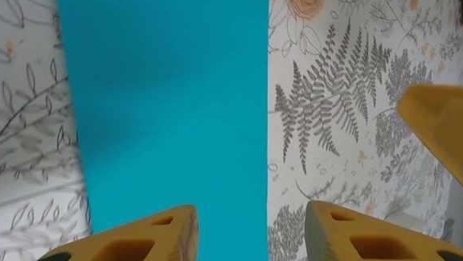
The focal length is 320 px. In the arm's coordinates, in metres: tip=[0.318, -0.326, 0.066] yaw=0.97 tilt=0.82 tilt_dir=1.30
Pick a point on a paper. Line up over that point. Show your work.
Paper: pixel (164, 92)
Where the gripper would land: (158, 167)
Error right in the picture ~ 0.005 m
Error up in the picture ~ 0.031 m
Picture right, in the arm's axes = (cos(yaw), sin(yaw)) = (cos(0.97), sin(0.97)) = (0.565, 0.825)
Picture up, in the arm's axes = (-sin(yaw), cos(yaw)) = (-0.825, 0.565)
Move = error right * picture right + error up * picture up = 0.005 * (0.565, 0.825) + 0.031 * (-0.825, 0.565) = (-0.023, 0.022) m
Goal = tip + move = (0.318, -0.326) + (-0.023, 0.022) = (0.295, -0.304) m
Distance to move = sqrt((-0.023)**2 + 0.022**2) = 0.032 m
Lined up before moving (within 0.02 m)? 0.032 >= 0.02, so no
